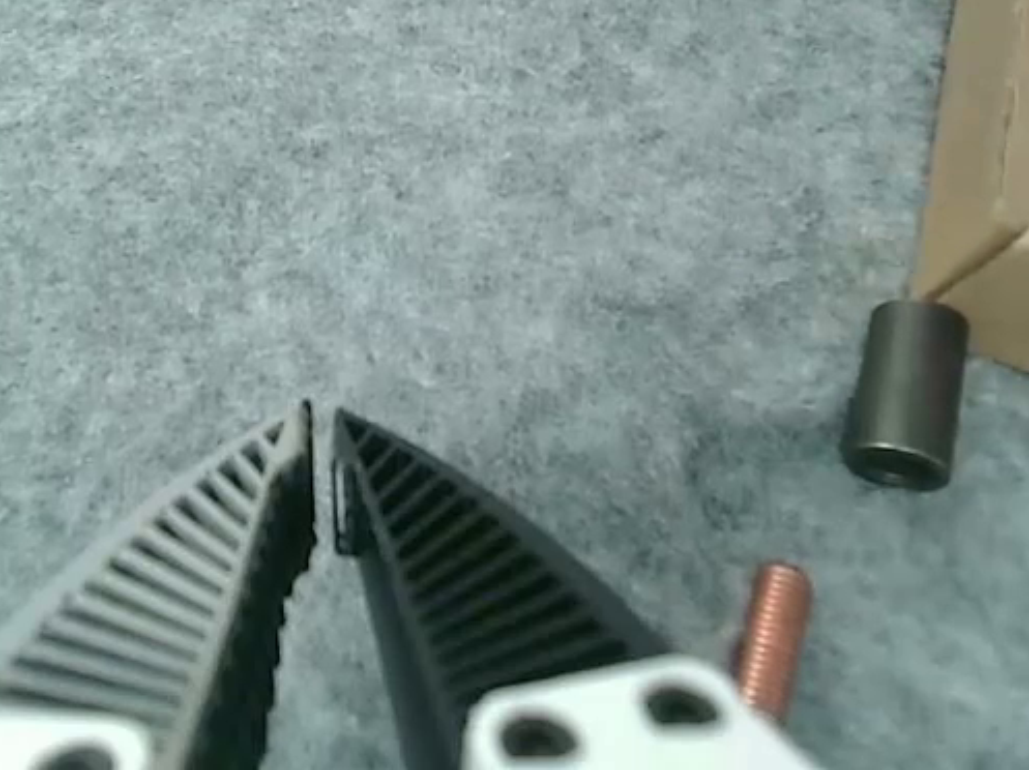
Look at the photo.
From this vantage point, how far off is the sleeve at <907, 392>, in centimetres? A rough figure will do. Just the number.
18
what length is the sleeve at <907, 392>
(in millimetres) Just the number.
36
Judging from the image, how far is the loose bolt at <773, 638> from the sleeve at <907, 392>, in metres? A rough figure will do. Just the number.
0.05
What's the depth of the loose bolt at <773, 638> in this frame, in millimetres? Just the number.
162
